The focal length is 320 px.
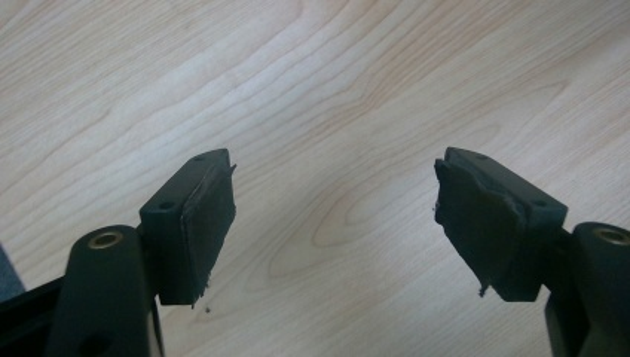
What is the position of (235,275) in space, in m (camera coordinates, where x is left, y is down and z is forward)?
(0.044, 0.053, 0.176)

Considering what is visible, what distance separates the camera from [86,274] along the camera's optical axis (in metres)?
0.060

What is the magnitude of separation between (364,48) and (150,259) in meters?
0.165

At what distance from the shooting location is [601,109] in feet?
0.610

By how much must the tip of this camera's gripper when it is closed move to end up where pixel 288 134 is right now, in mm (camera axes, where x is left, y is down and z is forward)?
(20, -20, 77)

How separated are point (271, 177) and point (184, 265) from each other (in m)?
0.110

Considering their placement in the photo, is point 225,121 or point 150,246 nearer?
point 150,246

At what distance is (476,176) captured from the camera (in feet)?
0.287

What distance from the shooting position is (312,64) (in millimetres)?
189

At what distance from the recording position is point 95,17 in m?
0.192

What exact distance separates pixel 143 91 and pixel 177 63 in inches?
1.01

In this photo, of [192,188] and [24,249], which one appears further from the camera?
[24,249]

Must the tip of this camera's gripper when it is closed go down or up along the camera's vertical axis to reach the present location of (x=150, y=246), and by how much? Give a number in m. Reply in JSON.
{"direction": "down", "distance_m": 0.020}

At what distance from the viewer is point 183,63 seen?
0.189 m

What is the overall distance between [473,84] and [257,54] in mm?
128

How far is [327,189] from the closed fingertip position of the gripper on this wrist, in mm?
74

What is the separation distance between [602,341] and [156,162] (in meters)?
0.192

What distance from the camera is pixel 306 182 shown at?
181mm

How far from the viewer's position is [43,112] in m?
0.186

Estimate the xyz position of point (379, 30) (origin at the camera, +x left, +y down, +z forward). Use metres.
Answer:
(-0.038, -0.088, 0.191)

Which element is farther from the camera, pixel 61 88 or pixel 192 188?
pixel 61 88

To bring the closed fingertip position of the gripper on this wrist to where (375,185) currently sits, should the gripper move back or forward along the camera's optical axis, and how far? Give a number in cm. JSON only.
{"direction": "forward", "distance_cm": 7.3}

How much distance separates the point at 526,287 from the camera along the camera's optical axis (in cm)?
7.6

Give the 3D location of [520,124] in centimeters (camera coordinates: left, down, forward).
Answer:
(-11.9, -3.2, 18.5)

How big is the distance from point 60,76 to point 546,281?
0.247 metres
